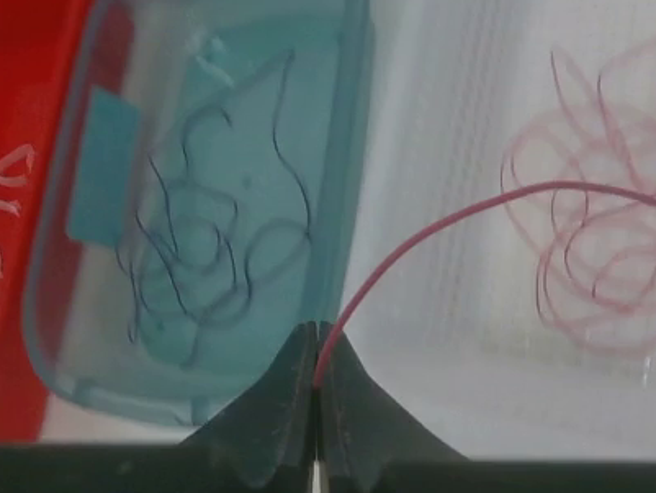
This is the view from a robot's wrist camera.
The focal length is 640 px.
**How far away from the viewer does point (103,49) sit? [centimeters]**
53.7cm.

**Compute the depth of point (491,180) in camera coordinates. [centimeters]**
41.1cm.

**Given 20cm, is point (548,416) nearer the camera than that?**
No.

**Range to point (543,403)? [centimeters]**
36.6cm.

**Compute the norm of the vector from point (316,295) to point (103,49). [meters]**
0.319m.

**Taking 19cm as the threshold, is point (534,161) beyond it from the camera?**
Yes.

